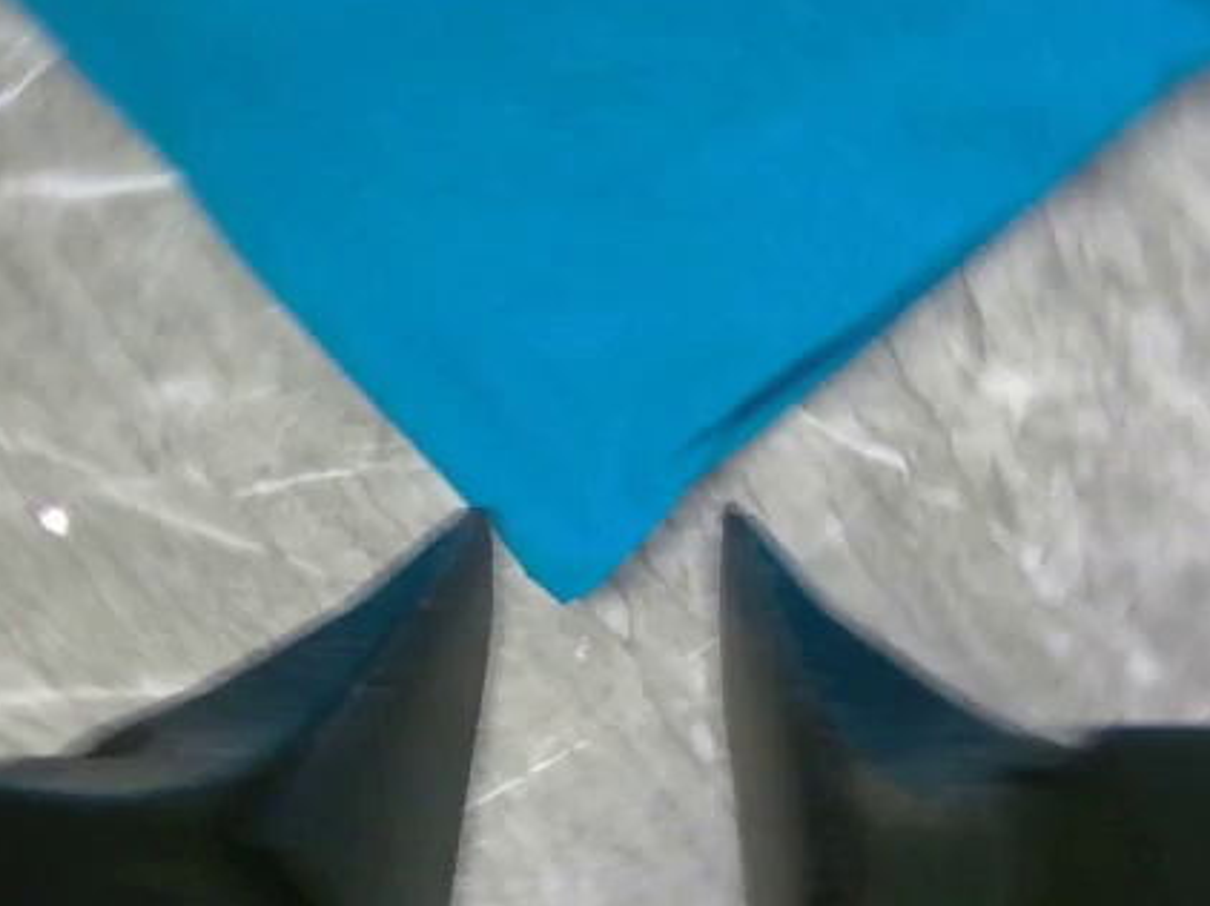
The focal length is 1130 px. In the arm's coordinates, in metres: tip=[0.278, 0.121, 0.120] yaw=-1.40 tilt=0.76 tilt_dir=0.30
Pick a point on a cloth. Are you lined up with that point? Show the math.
Cloth: pixel (597, 58)
Where the gripper would land if lowered vertically: (681, 422)
Gap right in the image ≈ -0.018 m
Gap up in the image ≈ 0.079 m
Image right, in the arm's axes = (cos(yaw), sin(yaw)) = (cos(-1.40), sin(-1.40)) = (0.170, -0.985)
Image up, in the arm's axes = (-sin(yaw), cos(yaw)) = (0.985, 0.170)
Move = gap right × image right + gap up × image up = -0.018 × (0.170, -0.985) + 0.079 × (0.985, 0.170) = (0.075, 0.031) m
Target = tip + move = (0.278, 0.121) + (0.075, 0.031) = (0.353, 0.152) m
Distance to move = √(0.075² + 0.031²) = 0.081 m
Lined up (within 0.02 m)? 0.081 ≥ 0.02, so no
